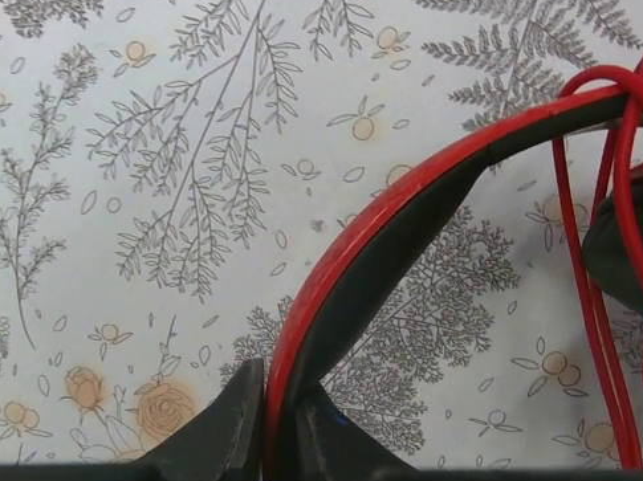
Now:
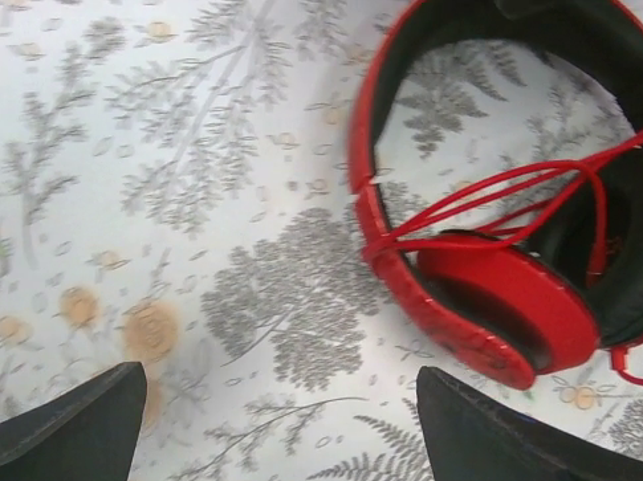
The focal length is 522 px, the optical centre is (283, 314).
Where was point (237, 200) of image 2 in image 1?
[250, 251]
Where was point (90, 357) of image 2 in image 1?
[104, 442]
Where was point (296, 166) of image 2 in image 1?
[320, 200]
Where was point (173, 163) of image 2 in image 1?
[170, 213]
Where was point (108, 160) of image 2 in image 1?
[96, 218]
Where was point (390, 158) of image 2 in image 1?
hidden
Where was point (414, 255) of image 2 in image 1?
moved
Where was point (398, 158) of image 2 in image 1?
hidden
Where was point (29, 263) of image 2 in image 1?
[28, 342]
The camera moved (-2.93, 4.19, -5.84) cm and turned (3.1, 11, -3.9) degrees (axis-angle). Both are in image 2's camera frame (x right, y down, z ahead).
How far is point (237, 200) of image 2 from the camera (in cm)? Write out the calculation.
Same point in image 1: (250, 251)
Lens distortion: small
Corrected for the turn = (250, 251) rotated by (-3.1, -11, 3.9) degrees = (151, 272)
Shift in x = 151 - 237 = -86 px
Pixels from centre = 151 - 283 = -132 px
Depth = (focal length * move right - pixels from centre * move ahead) / shift = (522 * (-2.93) - (-132) * (-5.84)) / (-86) = (-1529.46 - 770.88) / (-86) = -2300.34 / (-86) = 26.7 cm
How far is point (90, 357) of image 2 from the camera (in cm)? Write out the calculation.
Same point in image 1: (104, 442)
Lens distortion: small
Corrected for the turn = (104, 442) rotated by (-3.1, -11, 3.9) degrees = (-32, 468)
Shift in x = -32 - 90 = -122 px
Pixels from centre = -32 - 283 = -315 px
Depth = (focal length * move right - pixels from centre * move ahead) / shift = (522 * (-2.93) - (-315) * (-5.84)) / (-122) = (-1529.46 - 1839.6) / (-122) = -3369.06 / (-122) = 27.6 cm
